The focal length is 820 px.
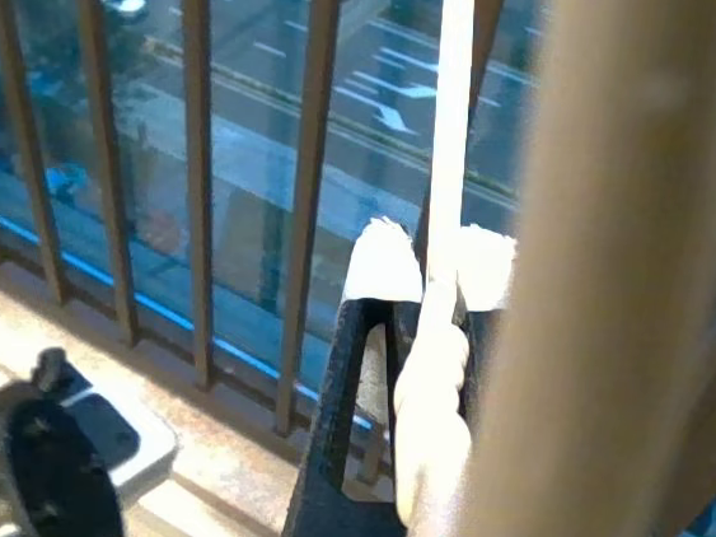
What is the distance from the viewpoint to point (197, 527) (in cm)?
119.4

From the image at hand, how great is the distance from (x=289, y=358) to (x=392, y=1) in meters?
0.478

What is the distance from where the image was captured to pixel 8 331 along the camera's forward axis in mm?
1220

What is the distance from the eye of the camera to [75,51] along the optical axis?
0.883 meters

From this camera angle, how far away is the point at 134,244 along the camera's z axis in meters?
1.072

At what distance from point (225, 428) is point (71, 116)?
46.1 centimetres

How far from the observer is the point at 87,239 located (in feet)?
3.721

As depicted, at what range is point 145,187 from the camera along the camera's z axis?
97.6cm

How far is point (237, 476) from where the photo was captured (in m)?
1.093

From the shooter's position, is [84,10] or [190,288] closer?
[84,10]

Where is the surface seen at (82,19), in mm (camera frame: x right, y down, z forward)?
(-278, -250, 827)

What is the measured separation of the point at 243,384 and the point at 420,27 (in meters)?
0.636

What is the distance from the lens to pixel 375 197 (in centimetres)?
78.4

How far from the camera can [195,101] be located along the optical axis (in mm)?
816

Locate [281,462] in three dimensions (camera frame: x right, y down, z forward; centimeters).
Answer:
(-10.3, 26.5, 110.6)

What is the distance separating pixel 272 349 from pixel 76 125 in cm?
36.3

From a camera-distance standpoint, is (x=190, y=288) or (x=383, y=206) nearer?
(x=383, y=206)

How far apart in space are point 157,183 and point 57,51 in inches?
7.02

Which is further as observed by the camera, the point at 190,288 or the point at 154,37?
the point at 190,288

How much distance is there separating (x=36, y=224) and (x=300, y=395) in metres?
0.432

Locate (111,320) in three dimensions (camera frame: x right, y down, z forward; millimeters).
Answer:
(-360, 77, 1194)
